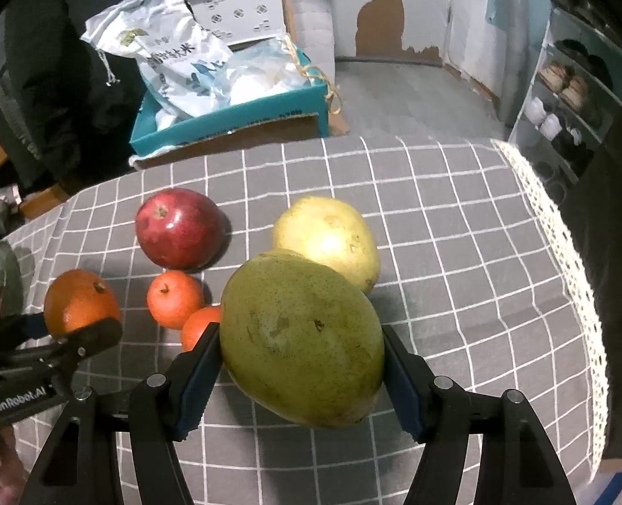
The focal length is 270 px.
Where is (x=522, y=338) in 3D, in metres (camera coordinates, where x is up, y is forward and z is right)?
(-0.068, 0.159, 0.174)

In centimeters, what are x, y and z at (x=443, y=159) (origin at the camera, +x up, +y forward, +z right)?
(9.6, 24.0, 13.6)

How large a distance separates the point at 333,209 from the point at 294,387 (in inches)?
4.62

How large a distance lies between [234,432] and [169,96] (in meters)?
0.53

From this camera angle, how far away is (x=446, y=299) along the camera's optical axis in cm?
19.4

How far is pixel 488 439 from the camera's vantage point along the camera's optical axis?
0.05 meters

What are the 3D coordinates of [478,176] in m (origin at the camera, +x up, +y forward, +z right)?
(0.080, 0.232, 0.175)

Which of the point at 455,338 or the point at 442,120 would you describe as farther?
the point at 442,120

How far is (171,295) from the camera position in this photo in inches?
6.68

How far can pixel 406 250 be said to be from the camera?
218mm

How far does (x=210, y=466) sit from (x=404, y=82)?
1.51 meters

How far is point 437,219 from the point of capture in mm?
227

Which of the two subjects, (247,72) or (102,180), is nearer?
(247,72)

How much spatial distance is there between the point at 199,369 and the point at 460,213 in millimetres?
246

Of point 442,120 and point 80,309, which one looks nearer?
point 80,309

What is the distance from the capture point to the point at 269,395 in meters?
0.08

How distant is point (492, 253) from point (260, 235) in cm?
21.2

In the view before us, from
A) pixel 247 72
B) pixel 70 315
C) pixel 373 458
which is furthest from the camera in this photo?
pixel 247 72

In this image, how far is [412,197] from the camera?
23.7cm

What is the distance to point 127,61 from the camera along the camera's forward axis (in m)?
0.35

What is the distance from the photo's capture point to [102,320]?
0.410ft

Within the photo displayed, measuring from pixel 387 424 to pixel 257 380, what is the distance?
0.12 metres

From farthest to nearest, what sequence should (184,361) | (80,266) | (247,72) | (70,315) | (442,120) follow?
1. (442,120)
2. (247,72)
3. (80,266)
4. (70,315)
5. (184,361)
